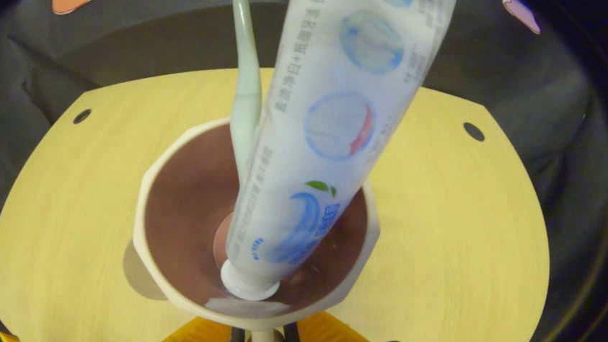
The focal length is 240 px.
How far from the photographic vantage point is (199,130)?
0.089 meters

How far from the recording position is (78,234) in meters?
0.142

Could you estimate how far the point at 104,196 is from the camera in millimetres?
174

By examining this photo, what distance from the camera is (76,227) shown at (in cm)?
14.6

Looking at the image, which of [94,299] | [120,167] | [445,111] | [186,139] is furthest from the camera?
[445,111]

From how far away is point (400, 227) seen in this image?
18.7 cm

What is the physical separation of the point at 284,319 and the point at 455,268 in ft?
0.615

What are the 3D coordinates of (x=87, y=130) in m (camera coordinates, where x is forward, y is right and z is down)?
(0.237, -0.332, -0.087)

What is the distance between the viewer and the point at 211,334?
0.070 meters

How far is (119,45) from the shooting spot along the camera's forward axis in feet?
0.978

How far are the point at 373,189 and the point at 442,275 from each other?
11.5 centimetres

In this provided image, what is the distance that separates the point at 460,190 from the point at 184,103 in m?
0.366

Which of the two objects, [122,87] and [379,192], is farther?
[122,87]

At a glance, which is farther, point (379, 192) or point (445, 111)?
point (445, 111)

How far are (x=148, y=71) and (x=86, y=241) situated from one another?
1.244 ft

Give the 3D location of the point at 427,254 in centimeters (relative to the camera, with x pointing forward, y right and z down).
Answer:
(17.2, 11.3, 7.8)

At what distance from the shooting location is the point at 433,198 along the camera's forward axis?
0.684 feet

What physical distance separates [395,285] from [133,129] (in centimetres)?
35.3

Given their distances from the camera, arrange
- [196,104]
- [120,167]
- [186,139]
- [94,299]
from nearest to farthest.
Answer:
1. [186,139]
2. [94,299]
3. [120,167]
4. [196,104]

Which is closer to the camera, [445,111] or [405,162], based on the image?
[405,162]

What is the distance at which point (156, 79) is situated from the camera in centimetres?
32.4

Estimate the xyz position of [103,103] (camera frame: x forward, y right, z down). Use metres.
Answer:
(0.283, -0.352, -0.157)

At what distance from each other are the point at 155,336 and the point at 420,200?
27.2cm
